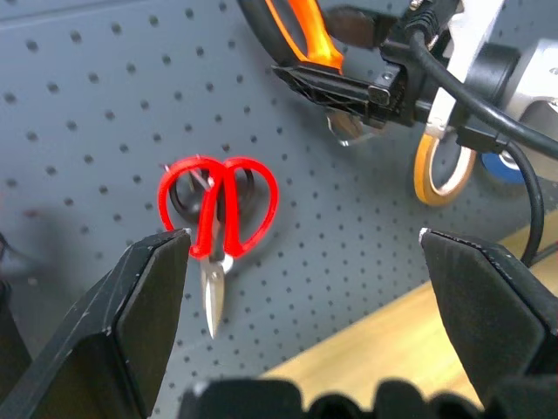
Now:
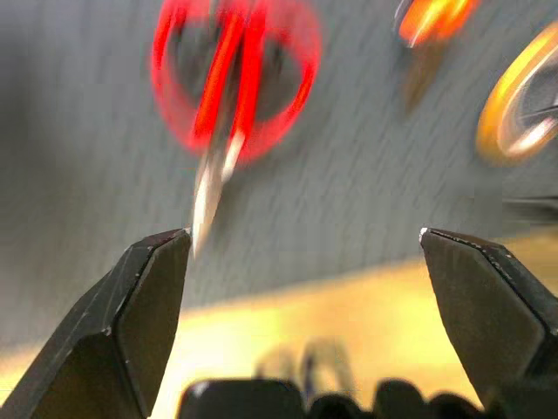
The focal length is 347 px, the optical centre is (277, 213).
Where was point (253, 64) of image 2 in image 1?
[232, 191]
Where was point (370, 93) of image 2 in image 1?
[321, 180]
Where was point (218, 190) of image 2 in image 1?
[221, 284]
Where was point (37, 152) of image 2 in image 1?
[69, 289]
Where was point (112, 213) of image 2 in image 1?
hidden
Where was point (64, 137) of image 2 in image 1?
[89, 272]
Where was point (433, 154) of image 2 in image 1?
[382, 208]
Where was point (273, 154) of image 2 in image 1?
[257, 242]
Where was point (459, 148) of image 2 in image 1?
[402, 199]
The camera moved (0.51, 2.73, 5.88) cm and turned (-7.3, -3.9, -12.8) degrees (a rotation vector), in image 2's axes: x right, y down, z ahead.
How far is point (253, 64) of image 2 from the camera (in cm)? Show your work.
Match in image 1: (232, 191)
Lens distortion: small
Corrected for the turn = (232, 191) rotated by (7.3, 3.9, 12.8) degrees = (266, 140)
Disparity in y = 140 − 64 = 76 px
Pixels from centre = 140 − 213 = -73 px
Depth = (focal length × move down − pixels from centre × move ahead) / disparity = (347 × 2.73 − (-73) × 5.88) / 76 = (947.31 − (-429.24)) / 76 = 1376.55 / 76 = 18.1 cm
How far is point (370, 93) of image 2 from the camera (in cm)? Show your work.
Match in image 1: (321, 180)
Lens distortion: small
Corrected for the turn = (321, 180) rotated by (7.3, 3.9, 12.8) degrees = (358, 148)
Disparity in y = 148 − 93 = 55 px
Pixels from centre = 148 − 213 = -65 px
Depth = (focal length × move down − pixels from centre × move ahead) / disparity = (347 × 2.73 − (-65) × 5.88) / 55 = (947.31 − (-382.2)) / 55 = 1329.51 / 55 = 24.2 cm
